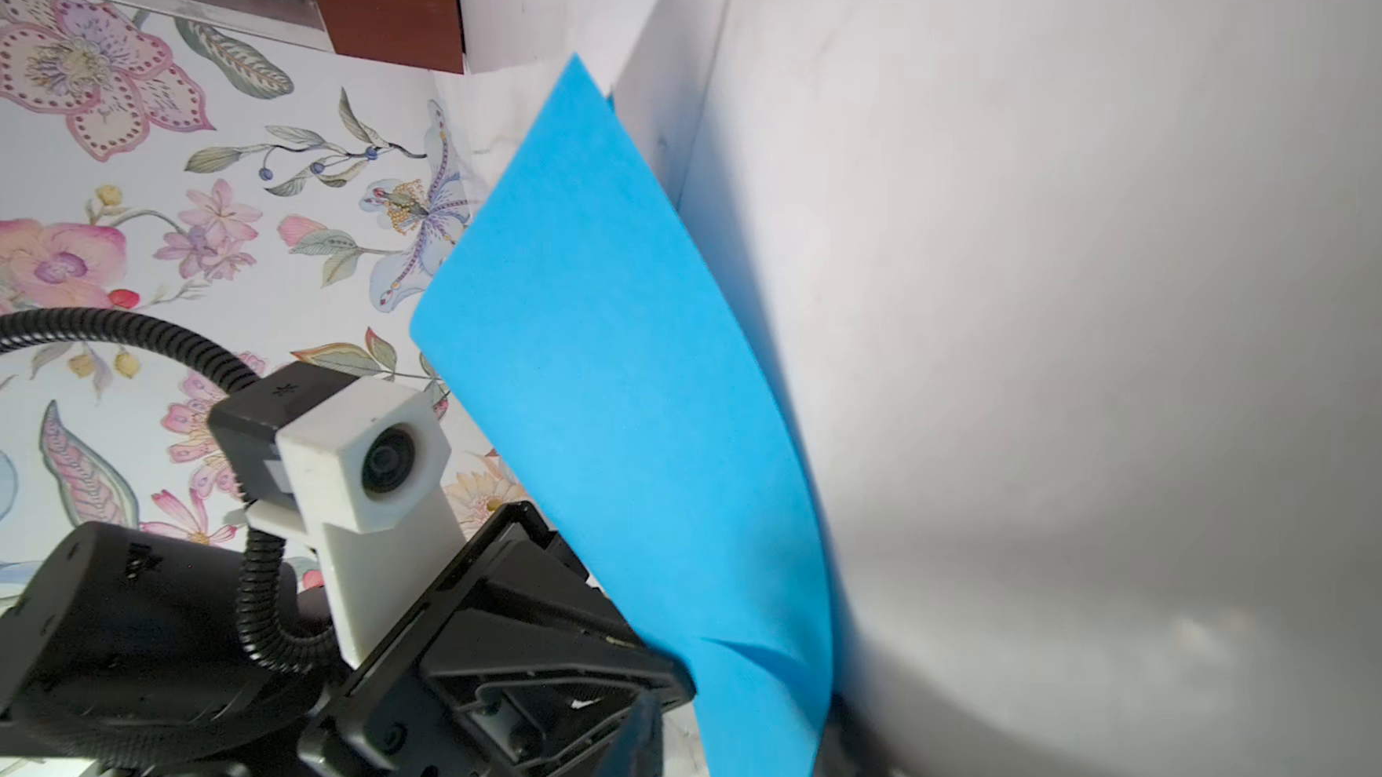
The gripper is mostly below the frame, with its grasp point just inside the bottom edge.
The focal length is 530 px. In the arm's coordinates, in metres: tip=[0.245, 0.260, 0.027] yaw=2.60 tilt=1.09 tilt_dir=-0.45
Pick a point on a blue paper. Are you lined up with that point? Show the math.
Blue paper: at (577, 333)
Spot straight below the gripper: (798, 686)
Gap right in the image ≈ -0.047 m
Gap up in the image ≈ 0.055 m
Image right, in the arm's axes = (cos(yaw), sin(yaw)) = (cos(2.60), sin(2.60)) = (-0.857, 0.516)
Image up, in the arm's axes = (-sin(yaw), cos(yaw)) = (-0.516, -0.857)
Move = gap right × image right + gap up × image up = -0.047 × (-0.857, 0.516) + 0.055 × (-0.516, -0.857) = (0.012, -0.071) m
Target = tip + move = (0.245, 0.260) + (0.012, -0.071) = (0.257, 0.189) m
Distance to move = √(0.012² + (-0.071)²) = 0.072 m
Lined up (within 0.02 m)? 0.072 ≥ 0.02, so no
